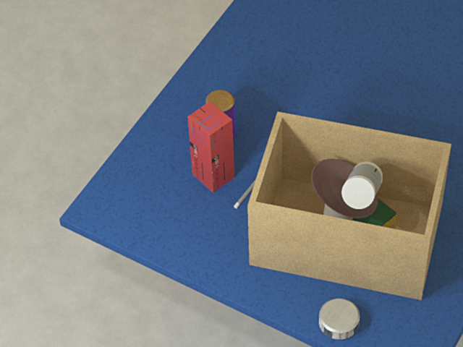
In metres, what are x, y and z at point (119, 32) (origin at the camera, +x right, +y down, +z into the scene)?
(-0.344, -0.435, 4.400)

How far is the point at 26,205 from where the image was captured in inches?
157.65

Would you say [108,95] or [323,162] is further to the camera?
[108,95]

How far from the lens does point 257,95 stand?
342.7 centimetres

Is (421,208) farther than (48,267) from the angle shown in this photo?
No

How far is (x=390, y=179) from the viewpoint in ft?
10.397

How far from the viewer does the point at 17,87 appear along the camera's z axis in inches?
168.21

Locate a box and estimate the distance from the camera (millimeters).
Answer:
[211, 146], 3119 millimeters

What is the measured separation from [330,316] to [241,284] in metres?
0.219

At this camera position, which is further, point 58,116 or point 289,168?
point 58,116

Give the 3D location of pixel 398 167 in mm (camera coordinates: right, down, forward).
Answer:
(365, -13, 3128)

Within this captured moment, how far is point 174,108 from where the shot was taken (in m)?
3.408

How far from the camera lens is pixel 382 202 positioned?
318.0 cm

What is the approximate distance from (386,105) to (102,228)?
29.24 inches

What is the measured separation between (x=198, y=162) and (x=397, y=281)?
1.738 ft

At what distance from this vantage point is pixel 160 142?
334.5 centimetres

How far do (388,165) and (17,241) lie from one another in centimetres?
124.3

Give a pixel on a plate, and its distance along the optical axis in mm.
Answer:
(333,184), 3105 mm

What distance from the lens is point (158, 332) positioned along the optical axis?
12.276 ft
